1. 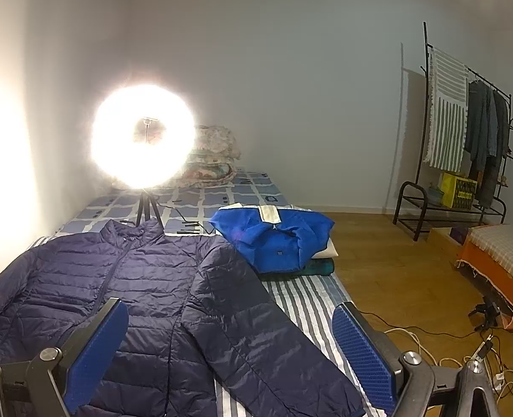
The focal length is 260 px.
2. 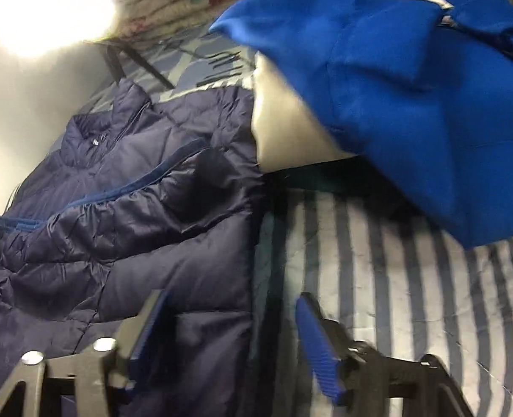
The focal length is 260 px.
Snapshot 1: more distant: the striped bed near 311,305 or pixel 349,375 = striped bed near 311,305
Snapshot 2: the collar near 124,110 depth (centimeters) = 30.1
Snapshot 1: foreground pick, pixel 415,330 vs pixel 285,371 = pixel 285,371
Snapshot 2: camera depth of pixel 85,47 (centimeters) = 66.8
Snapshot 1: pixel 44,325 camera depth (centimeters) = 34.1
